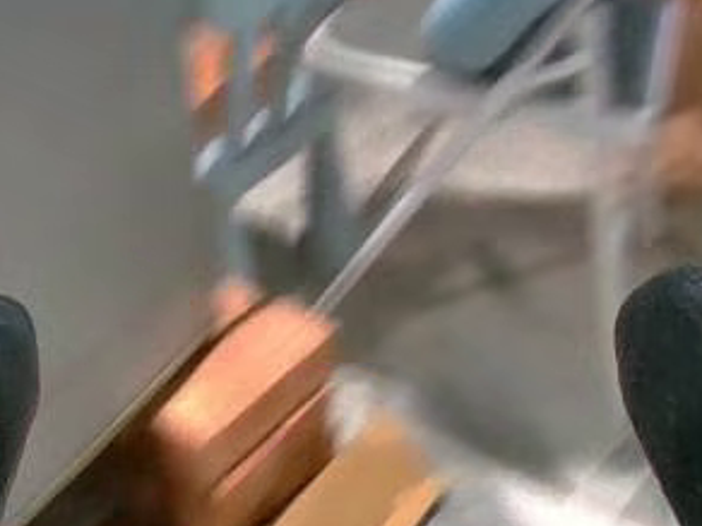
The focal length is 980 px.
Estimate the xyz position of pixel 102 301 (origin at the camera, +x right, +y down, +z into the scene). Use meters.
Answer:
(-0.219, 0.033, 0.838)

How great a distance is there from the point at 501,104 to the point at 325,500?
0.451 metres

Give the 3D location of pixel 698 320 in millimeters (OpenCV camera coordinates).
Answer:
(31, 5, 90)

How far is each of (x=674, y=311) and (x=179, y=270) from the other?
0.859 metres

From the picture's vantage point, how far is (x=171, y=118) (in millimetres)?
868

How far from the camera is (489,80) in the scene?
40.20 inches

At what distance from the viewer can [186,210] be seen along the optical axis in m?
0.918

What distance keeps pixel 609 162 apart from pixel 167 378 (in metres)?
0.503

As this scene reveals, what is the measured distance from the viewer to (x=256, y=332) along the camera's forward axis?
1.043 meters

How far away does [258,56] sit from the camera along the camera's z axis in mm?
1115

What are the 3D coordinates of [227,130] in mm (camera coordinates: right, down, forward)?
(-146, -154, 1124)

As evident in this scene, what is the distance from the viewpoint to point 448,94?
1043 mm

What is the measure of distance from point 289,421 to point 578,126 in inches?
16.75

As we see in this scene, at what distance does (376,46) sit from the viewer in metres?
1.096

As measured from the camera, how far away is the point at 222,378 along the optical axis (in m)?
0.990

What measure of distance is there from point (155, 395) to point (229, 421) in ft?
0.282

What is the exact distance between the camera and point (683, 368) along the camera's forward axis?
0.091m

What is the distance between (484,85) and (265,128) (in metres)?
0.300
